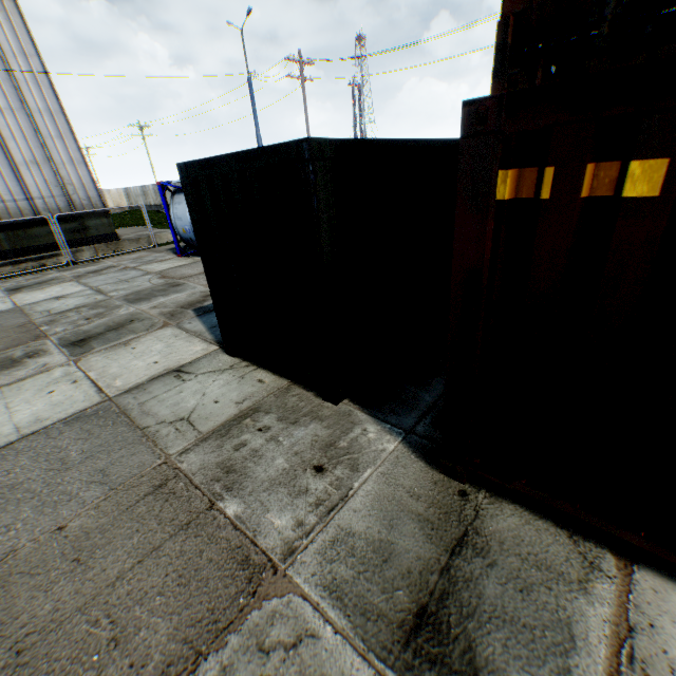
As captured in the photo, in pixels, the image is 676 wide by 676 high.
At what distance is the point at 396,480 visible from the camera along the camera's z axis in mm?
3258

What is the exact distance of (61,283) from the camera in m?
12.2

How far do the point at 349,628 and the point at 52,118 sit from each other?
22917 mm

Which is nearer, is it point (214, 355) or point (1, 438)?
point (1, 438)

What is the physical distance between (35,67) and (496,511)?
2424 centimetres

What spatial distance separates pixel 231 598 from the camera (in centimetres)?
246

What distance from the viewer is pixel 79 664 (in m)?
2.18

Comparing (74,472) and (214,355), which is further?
(214,355)

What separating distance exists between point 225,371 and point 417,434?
3215 mm

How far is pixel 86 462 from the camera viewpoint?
3.85 meters

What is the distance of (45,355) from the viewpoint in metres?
6.61

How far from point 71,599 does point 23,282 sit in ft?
49.0

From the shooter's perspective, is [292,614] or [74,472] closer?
[292,614]

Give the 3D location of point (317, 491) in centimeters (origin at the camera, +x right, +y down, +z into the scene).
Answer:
(-20, 146, 322)

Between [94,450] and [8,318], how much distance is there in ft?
25.9

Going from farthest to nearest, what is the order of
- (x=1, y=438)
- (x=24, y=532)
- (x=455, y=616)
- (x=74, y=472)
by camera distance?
(x=1, y=438) > (x=74, y=472) > (x=24, y=532) > (x=455, y=616)

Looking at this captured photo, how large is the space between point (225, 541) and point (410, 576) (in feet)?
5.01

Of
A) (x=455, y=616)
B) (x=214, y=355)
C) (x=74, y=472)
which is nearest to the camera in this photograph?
(x=455, y=616)

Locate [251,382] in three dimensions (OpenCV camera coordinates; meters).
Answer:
(-1.29, 0.67, 5.05)

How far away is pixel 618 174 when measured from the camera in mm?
1694

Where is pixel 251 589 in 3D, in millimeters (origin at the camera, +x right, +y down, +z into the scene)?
(-635, 1859, 2494)

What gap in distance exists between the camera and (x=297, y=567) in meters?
2.61

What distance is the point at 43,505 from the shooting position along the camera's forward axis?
132 inches
